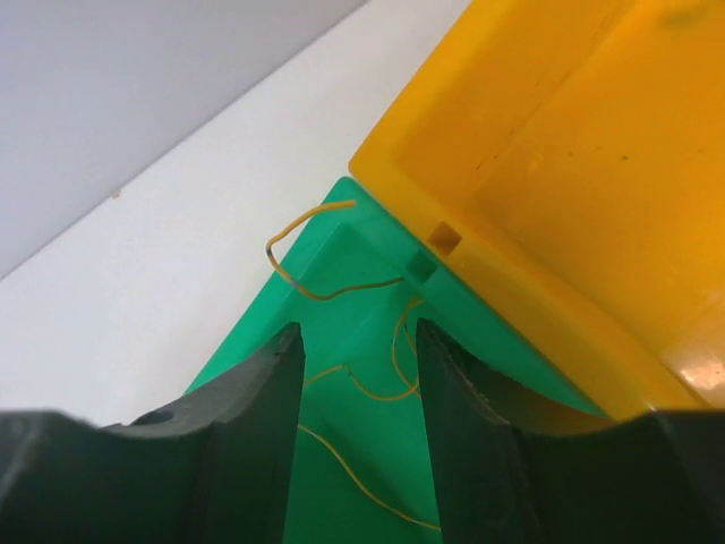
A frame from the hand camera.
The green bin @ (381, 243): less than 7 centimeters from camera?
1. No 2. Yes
1.
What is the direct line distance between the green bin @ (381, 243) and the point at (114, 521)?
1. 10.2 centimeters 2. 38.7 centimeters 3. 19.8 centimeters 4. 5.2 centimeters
1.
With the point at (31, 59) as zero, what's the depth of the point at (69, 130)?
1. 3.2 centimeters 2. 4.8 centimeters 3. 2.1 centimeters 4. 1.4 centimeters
2.
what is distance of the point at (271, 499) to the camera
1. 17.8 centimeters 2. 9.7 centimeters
2.
